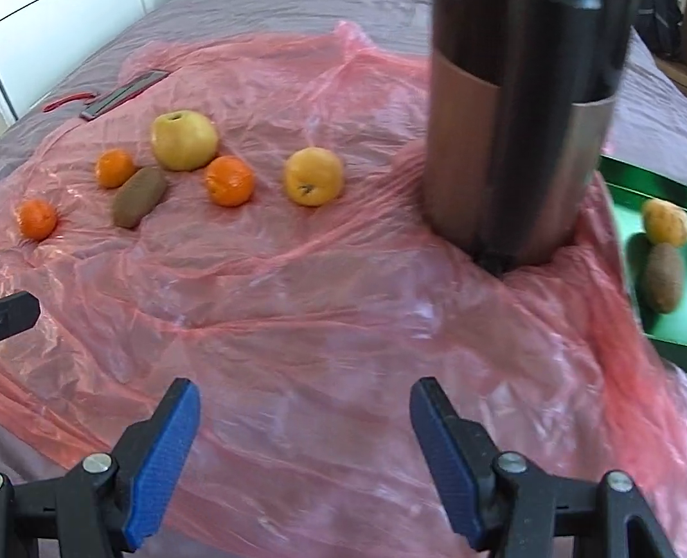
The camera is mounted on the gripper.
**Question:** Checking: how far is the apple near 183,140 from my camera right now? In millimeters, please.
**Answer:** Approximately 351 millimetres.

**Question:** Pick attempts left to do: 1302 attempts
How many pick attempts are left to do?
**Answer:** There are 1302 pick attempts left to do.

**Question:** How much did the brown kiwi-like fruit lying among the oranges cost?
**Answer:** Can't tell from the photo.

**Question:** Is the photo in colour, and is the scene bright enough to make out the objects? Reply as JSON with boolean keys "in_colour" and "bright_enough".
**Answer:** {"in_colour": true, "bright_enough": true}

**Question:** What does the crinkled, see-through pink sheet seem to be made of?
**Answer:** Thin plastic film.

